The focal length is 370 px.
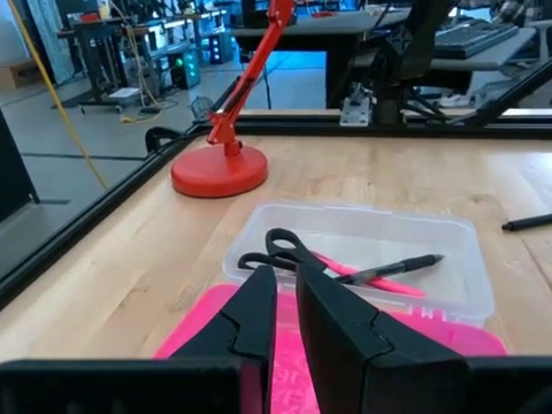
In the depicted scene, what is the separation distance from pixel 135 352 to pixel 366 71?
0.590 m

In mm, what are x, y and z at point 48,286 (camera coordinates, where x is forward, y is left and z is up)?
(369, 238, -84)

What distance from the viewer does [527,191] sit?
1.641 feet

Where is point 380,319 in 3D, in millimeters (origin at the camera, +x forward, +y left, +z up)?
(72, -19, -21)

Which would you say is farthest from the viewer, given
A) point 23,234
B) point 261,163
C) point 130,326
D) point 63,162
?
point 63,162

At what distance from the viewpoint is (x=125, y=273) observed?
0.387 meters

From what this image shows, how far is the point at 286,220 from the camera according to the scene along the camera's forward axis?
441mm

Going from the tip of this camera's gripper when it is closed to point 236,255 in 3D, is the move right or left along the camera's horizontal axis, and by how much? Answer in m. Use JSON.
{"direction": "left", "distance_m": 0.042}

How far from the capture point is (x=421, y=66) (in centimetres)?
63.1

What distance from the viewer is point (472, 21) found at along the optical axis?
1251 millimetres

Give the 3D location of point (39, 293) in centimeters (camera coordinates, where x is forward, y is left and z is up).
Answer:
(36.1, 24.2, -8.9)

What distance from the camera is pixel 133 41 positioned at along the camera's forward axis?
4.003 metres

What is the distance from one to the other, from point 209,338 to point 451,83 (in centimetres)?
105.4

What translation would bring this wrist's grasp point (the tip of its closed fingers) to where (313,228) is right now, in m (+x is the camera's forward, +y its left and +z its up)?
(0.328, -0.041, -0.005)

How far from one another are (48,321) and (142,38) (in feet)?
14.775

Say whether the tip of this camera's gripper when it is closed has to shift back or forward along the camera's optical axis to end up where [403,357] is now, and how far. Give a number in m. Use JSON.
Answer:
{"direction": "back", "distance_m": 0.052}

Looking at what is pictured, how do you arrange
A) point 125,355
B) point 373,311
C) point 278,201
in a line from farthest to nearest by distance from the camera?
point 278,201
point 125,355
point 373,311

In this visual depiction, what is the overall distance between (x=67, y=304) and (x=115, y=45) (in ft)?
15.000

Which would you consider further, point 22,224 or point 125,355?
point 22,224

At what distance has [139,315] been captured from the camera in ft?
1.092

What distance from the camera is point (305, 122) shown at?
751mm

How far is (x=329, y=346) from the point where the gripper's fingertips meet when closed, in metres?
0.036

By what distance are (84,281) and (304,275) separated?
1.164 ft

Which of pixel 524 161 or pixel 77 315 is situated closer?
pixel 77 315

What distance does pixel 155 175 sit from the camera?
0.603 metres

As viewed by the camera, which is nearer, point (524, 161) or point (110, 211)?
point (110, 211)

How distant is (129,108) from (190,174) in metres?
4.080
